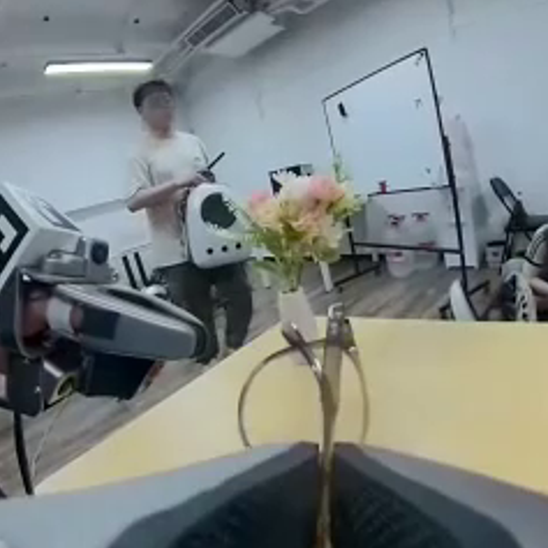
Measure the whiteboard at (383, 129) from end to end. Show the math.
Real span ≈ 89.9 cm
Opposite edges: (374, 73), (394, 189)
Apparent span = sqrt((394 - 374)^2 + (189 - 73)^2) = 118 px
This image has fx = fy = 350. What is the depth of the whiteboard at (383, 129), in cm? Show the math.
Distance = focal length * real span / apparent span = 350 * 89.9 / 118 = 266.7 cm
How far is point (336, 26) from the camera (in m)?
3.440
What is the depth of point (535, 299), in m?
1.627
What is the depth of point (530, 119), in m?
2.589
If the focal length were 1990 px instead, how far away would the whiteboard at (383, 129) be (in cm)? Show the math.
Distance = focal length * real span / apparent span = 1990 * 89.9 / 118 = 1516.1 cm
